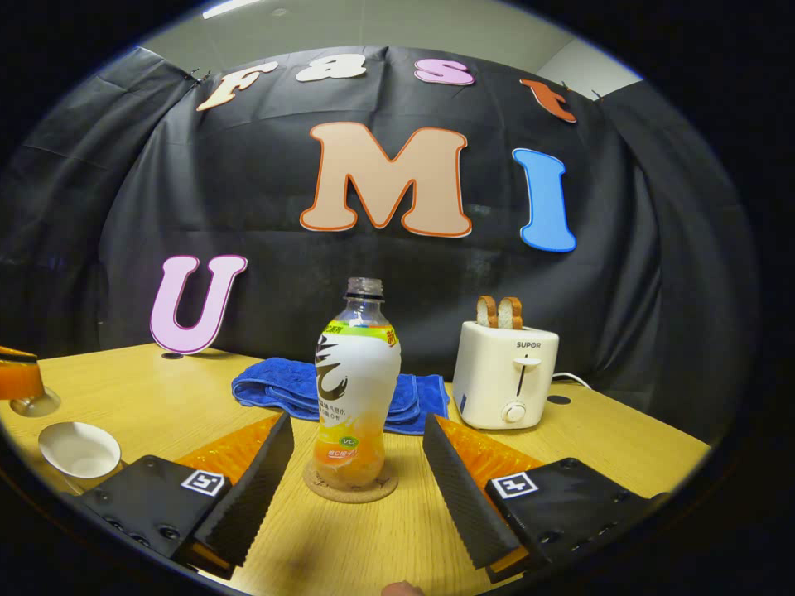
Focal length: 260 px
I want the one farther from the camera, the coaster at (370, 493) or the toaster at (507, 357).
The toaster.
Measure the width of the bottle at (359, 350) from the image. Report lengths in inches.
Roughly 2.3 in.
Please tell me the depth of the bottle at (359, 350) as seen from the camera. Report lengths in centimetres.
Roughly 17.1 cm.
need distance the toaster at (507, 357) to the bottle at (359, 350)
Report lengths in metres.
Roughly 0.235 m.
